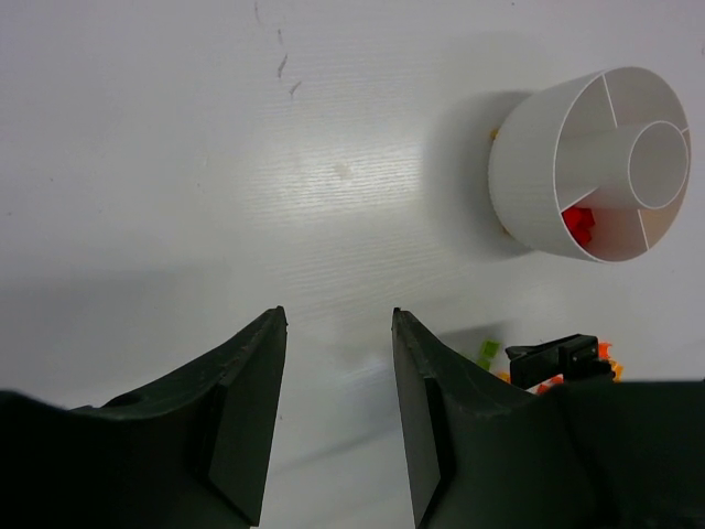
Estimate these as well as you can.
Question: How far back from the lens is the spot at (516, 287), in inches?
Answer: Depth: 16.6 inches.

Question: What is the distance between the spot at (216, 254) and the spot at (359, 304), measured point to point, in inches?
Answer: Roughly 4.8 inches.

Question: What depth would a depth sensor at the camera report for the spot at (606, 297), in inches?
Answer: It's roughly 18.5 inches from the lens.

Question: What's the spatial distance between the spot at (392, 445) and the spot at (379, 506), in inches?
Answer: Best guess: 2.4 inches.

